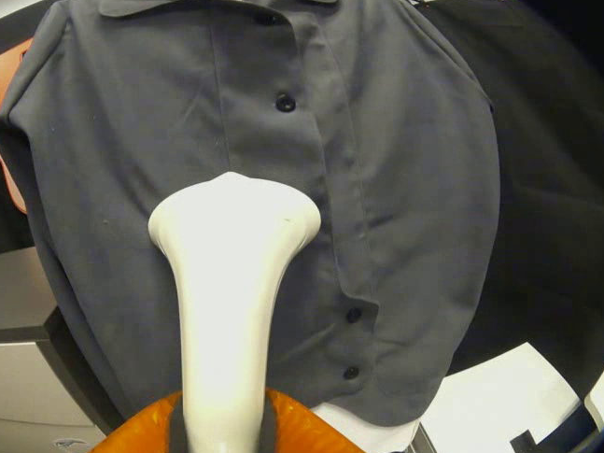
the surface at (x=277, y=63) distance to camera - 9 in
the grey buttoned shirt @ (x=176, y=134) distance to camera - 8 in
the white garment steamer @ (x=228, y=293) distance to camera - 5 in
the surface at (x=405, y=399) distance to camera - 12 in
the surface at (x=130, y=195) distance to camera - 8 in
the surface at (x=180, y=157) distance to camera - 8 in
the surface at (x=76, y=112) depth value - 7 in
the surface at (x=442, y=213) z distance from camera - 11 in
